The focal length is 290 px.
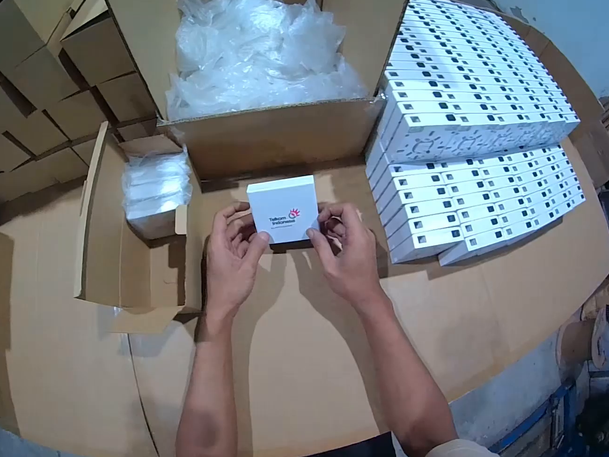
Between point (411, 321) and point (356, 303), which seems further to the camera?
point (411, 321)

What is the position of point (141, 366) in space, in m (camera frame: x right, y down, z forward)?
(-0.237, 0.209, 0.340)

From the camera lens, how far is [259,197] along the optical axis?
1.162 feet

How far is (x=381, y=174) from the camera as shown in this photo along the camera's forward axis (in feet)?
1.385

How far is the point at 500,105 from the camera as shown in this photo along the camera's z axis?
36.0 cm

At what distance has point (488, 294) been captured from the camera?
16.53 inches

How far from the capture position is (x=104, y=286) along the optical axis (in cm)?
27.6

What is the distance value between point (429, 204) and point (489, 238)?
117 mm

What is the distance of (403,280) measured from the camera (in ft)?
1.396

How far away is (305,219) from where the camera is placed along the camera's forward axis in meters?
0.374

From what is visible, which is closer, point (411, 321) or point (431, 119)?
point (431, 119)

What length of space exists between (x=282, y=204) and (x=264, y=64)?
0.233m

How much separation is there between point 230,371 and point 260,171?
30.9 cm

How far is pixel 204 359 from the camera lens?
30.6 centimetres

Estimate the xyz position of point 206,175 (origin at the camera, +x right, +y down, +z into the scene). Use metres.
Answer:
(-0.152, -0.082, 0.425)

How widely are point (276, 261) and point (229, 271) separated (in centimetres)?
9.7

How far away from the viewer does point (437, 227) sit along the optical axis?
0.366 metres

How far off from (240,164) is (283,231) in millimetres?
134

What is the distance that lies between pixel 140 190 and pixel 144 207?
2.6 cm

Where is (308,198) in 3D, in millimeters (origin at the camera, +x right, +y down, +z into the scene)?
(6, -38, 359)
